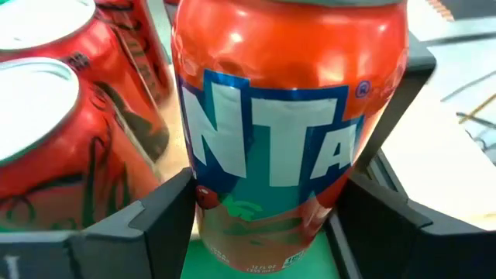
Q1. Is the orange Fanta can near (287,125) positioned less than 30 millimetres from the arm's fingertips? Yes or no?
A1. No.

